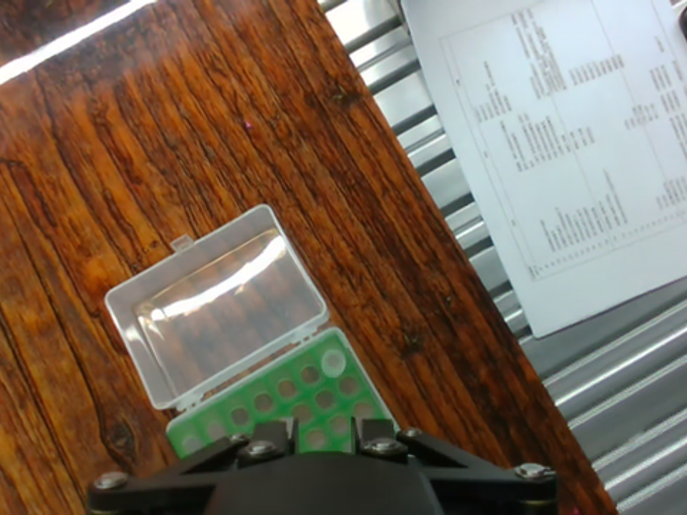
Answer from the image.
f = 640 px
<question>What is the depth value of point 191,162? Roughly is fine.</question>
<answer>Close to 54 cm.</answer>
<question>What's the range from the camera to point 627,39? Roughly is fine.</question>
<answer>Looks like 54 cm.</answer>
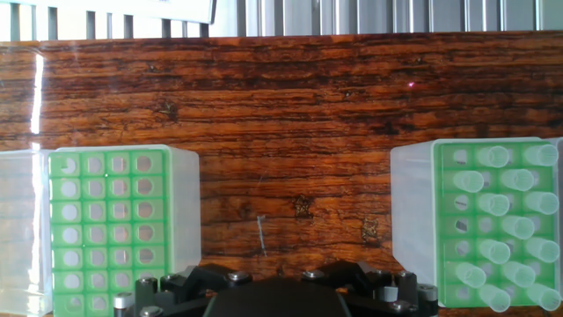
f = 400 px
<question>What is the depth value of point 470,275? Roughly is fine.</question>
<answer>Close to 29 cm.</answer>
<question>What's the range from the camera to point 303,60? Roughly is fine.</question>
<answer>Looks like 43 cm.</answer>
